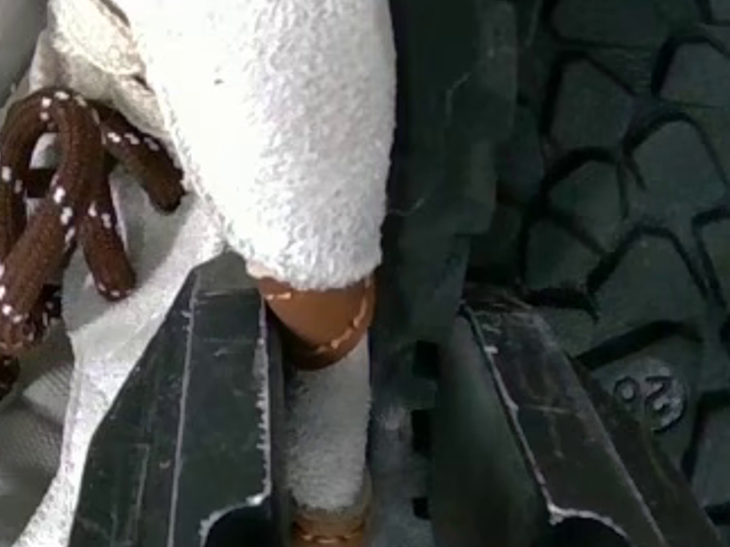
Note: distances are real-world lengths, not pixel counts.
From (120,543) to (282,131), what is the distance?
0.101 feet

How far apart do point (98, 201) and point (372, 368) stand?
0.166 feet

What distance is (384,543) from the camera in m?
0.101

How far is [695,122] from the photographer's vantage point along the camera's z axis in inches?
4.43

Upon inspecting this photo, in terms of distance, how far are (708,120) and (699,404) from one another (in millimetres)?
35

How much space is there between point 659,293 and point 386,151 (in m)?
0.058

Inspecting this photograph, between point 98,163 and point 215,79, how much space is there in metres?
0.059

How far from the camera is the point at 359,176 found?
0.067 meters

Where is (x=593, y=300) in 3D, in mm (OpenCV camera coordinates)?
(28, 3, 113)

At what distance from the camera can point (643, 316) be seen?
0.114 meters

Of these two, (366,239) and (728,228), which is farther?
(728,228)

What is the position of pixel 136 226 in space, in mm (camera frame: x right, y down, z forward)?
(-31, -7, 120)

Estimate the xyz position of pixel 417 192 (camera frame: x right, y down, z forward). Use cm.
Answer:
(0.4, -0.7, 7.4)

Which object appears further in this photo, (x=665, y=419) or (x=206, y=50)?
(x=665, y=419)

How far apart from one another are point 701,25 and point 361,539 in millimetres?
73

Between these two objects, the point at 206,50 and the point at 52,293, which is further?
the point at 52,293

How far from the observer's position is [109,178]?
11.9cm

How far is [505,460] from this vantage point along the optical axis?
7.1 centimetres

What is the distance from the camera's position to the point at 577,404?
0.075 metres

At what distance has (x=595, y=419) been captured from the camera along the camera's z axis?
7.3cm

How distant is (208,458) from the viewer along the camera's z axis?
0.063 m
